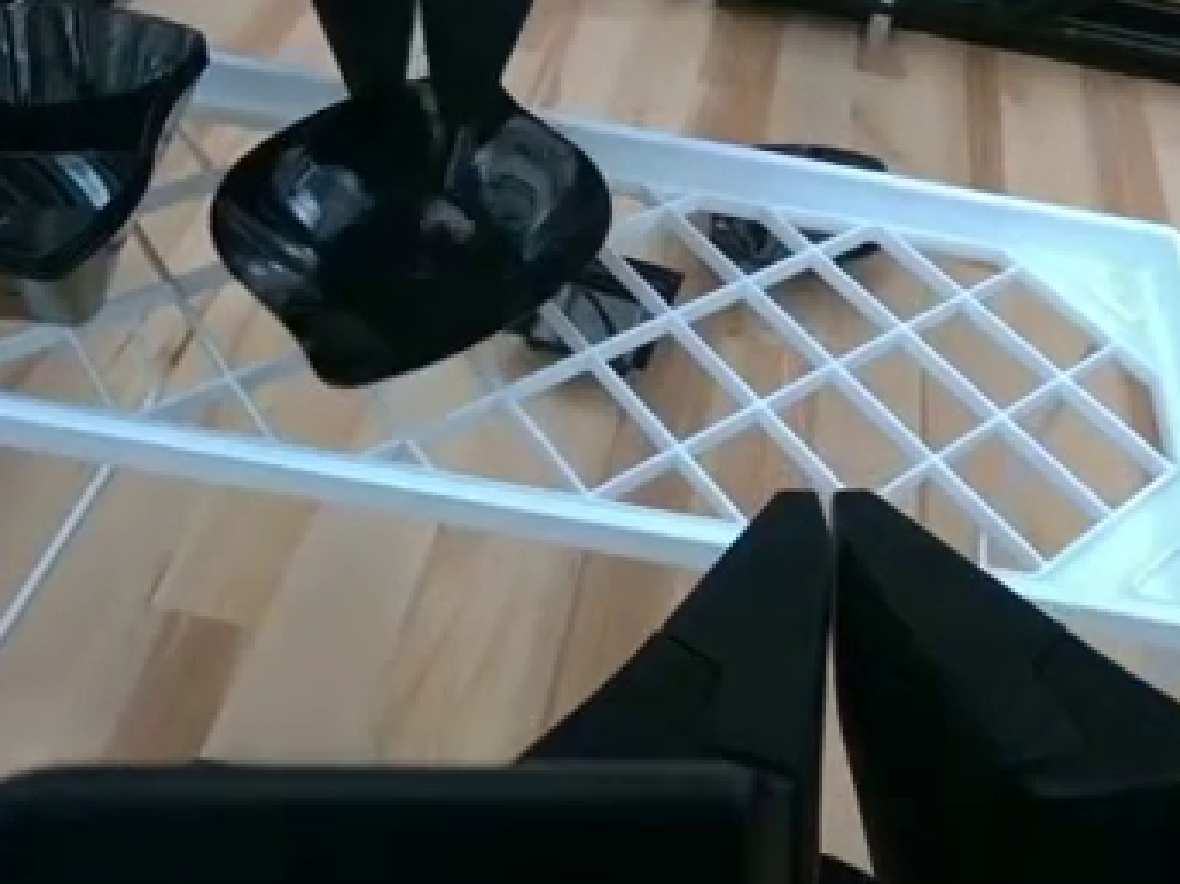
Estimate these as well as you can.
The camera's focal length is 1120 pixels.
Splitting the image down the middle and listing items per half, on which half's list, right or left, does the black wavy-edged plate at x=397, y=228 not appear?
a. left
b. right

b

Which vertical rule-of-thirds line is the long white lattice-patterned tray at x=1078, y=400 farther from: right or left?
a. left
b. right

a

